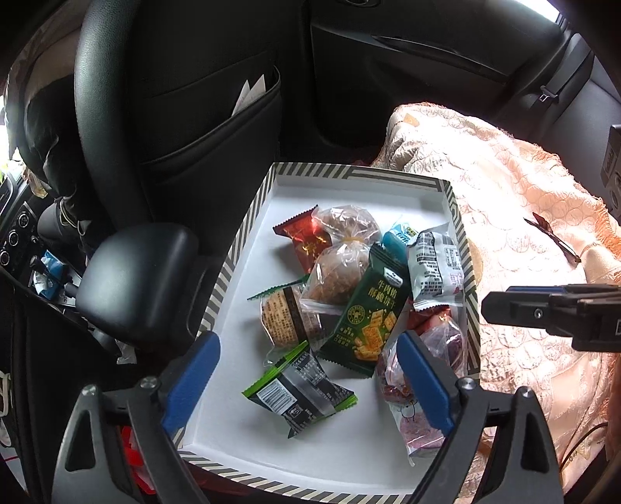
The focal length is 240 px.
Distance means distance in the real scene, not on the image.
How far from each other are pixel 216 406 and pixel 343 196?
0.26 m

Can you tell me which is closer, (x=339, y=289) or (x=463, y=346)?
(x=463, y=346)

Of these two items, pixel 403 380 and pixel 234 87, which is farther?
pixel 234 87

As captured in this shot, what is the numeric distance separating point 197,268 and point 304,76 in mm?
586

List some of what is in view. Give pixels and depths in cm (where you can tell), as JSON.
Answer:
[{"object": "black-and-green packet", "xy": [299, 392], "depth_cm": 14.8}, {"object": "peach quilted cover", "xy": [516, 216]}, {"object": "striped-rim tray", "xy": [248, 216], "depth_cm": 23.7}]

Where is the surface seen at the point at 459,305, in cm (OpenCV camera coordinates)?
(13.6, 3.5, 18.0)

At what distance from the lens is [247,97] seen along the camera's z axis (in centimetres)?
28.7

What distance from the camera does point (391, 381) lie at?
0.443ft

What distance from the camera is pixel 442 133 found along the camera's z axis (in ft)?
1.30

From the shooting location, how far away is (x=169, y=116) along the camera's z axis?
6.97 inches

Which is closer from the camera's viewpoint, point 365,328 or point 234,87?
point 365,328

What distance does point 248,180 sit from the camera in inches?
13.84

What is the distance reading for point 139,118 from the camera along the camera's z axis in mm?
151

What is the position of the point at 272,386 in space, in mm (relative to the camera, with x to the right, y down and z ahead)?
(-25, 85, 153)

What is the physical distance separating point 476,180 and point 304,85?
508 mm

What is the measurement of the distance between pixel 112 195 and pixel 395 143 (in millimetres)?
456

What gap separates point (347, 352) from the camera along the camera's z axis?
169mm

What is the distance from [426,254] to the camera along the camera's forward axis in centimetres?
17.4
